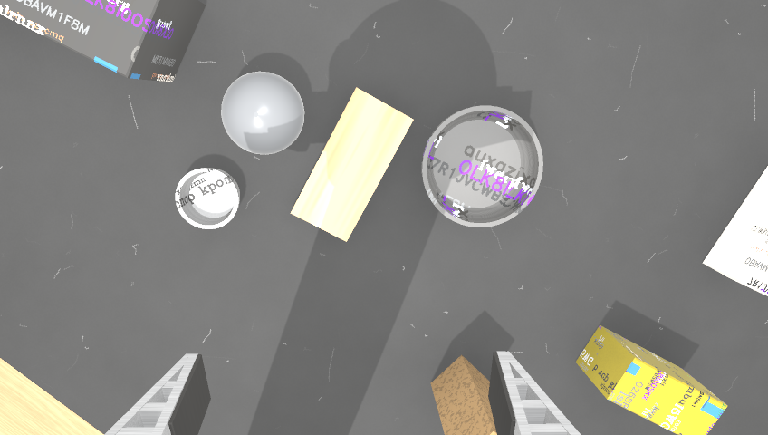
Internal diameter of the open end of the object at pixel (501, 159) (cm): 6
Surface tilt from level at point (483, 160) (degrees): 0
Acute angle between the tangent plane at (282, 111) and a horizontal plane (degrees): 35
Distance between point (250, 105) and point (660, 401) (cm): 26
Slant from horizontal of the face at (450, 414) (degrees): 90
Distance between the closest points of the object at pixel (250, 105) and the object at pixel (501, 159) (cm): 6
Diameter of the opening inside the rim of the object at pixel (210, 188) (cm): 3
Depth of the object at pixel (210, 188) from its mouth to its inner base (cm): 1
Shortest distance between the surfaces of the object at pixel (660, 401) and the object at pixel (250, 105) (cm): 21
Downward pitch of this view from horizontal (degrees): 77
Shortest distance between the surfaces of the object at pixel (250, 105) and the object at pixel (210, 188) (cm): 2
